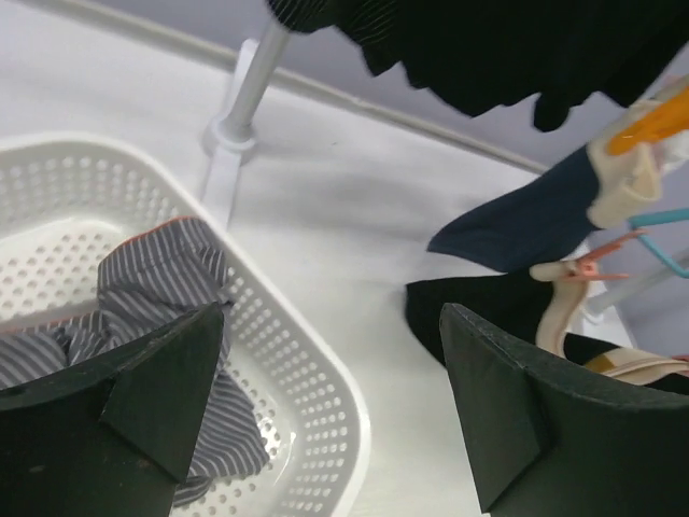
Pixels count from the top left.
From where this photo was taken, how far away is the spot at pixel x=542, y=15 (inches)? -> Somewhere near 11.5 inches.
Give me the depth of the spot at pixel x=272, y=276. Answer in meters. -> Maybe 0.445 meters.
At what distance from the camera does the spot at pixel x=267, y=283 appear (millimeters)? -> About 339 millimeters.
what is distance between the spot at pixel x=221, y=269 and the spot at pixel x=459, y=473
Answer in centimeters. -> About 32.6 centimeters apart.
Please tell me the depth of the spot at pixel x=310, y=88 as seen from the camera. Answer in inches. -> Roughly 24.9 inches from the viewpoint.
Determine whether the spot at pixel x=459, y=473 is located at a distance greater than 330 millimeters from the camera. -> Yes
